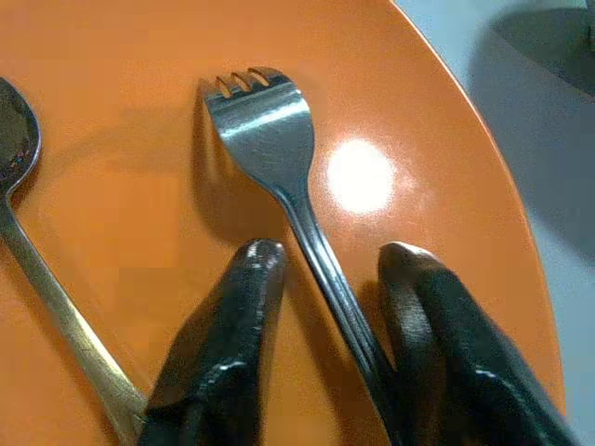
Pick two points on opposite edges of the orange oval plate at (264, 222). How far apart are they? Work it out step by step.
Real size: about 14.0 cm
Edge pixels: (21, 222), (526, 222)
Apparent size = 526 - 21 = 505 px
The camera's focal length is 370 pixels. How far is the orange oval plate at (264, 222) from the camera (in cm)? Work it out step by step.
Depth = focal length * real size / apparent size = 370 * 14.0 / 505 = 10.3 cm
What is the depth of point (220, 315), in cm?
6.7
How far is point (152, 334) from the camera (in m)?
0.094
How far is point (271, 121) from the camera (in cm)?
10.8
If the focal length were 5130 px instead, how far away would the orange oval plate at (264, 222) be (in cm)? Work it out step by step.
Depth = focal length * real size / apparent size = 5130 * 14.0 / 505 = 142.2 cm
